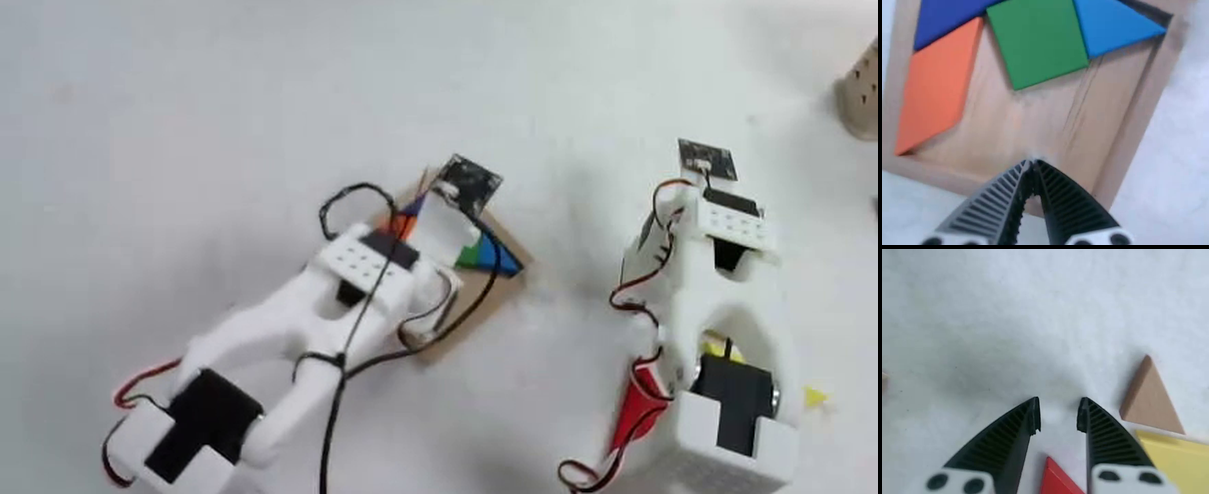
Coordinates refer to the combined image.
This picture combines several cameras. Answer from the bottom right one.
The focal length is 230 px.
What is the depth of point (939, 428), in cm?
13.5
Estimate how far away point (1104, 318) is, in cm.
10.1
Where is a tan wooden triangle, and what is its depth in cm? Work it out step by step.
Pixel: (1150, 397)
Edges: (1120, 414), (1167, 393)
Size in the image = √((1167 − 1120)² + (414 − 393)²) = 51 px
Physical size ≈ 2.4 cm
Distance from the camera = focal length × physical size / size in the image = 230 × 2.4 / 51 = 10.8 cm
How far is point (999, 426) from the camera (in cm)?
9.9
